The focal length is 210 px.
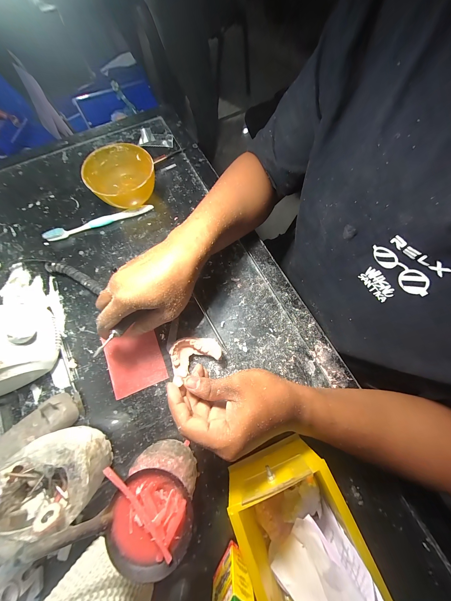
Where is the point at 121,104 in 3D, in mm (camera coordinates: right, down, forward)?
(-271, -515, 555)

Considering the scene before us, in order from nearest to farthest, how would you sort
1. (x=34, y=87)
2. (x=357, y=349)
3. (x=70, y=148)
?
1. (x=357, y=349)
2. (x=70, y=148)
3. (x=34, y=87)

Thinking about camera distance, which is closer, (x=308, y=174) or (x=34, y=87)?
(x=308, y=174)

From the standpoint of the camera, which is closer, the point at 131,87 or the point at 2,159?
the point at 2,159

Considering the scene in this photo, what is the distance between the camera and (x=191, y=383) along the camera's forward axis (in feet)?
0.80

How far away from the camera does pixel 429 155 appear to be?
16.3 cm

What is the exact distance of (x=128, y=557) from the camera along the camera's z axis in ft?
0.57

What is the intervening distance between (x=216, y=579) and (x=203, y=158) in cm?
62.6

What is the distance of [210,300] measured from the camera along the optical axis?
346 mm

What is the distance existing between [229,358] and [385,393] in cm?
21.1

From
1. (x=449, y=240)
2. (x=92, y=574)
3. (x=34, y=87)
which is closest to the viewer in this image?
(x=449, y=240)

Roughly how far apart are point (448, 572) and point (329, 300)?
335 mm

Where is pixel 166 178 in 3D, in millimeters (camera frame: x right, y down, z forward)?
(-114, -237, 413)

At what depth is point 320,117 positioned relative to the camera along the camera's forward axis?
245mm

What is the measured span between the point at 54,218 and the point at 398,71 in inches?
19.61

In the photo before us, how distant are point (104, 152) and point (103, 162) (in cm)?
1.6

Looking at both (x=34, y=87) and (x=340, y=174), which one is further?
(x=34, y=87)

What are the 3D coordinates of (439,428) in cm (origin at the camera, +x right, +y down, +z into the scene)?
(23.9, 14.3, 24.0)

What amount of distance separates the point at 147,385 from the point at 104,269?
20.4 cm

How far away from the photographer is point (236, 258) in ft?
1.21

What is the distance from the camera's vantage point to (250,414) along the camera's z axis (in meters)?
0.20

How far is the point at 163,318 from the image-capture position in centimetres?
26.2

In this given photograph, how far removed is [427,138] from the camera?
16.3 cm
